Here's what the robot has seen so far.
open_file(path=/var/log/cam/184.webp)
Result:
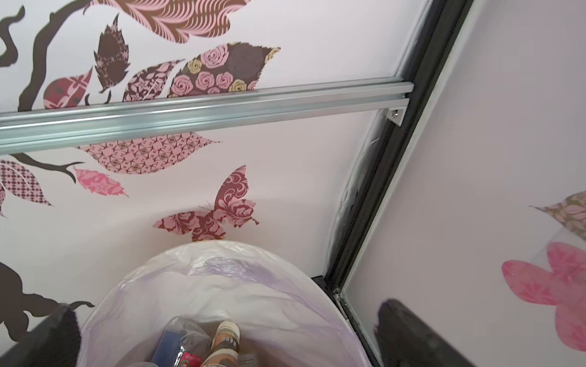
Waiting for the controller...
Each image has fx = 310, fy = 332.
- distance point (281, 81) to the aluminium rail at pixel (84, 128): 241 mm
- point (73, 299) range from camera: 494 mm
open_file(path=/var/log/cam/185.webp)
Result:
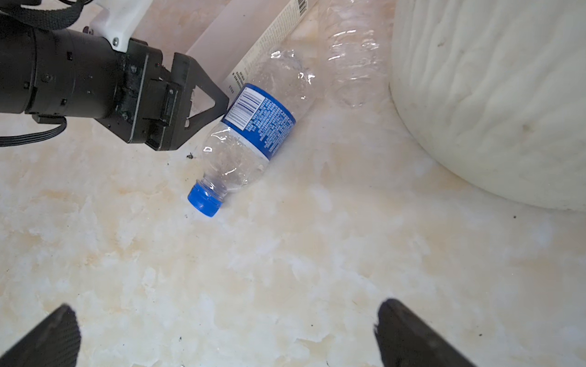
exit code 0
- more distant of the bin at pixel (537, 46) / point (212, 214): Point (212, 214)
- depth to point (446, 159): 271 mm
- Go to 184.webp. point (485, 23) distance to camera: 393 mm
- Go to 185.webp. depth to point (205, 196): 272 mm
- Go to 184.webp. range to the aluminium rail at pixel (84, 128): 285 mm
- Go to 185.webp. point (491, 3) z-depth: 137 mm
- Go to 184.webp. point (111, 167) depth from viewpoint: 373 mm
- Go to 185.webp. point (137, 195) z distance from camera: 313 mm
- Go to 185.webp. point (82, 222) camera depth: 313 mm
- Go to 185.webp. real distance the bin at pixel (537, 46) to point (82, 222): 383 mm
